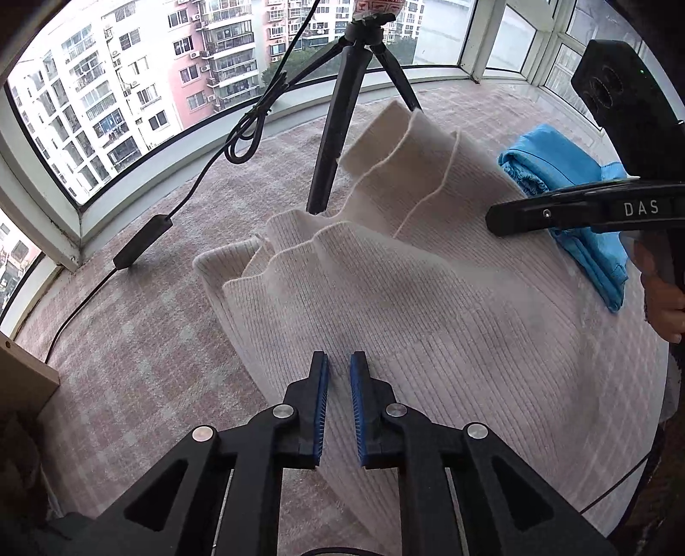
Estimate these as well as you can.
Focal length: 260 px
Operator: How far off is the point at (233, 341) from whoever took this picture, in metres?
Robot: 0.169 m
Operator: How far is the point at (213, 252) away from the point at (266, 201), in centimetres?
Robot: 8.9 cm
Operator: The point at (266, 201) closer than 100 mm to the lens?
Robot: no
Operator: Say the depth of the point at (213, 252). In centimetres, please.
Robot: 17.2 cm
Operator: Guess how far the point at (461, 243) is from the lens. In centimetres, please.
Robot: 16.3 cm
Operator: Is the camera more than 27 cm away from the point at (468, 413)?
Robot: no
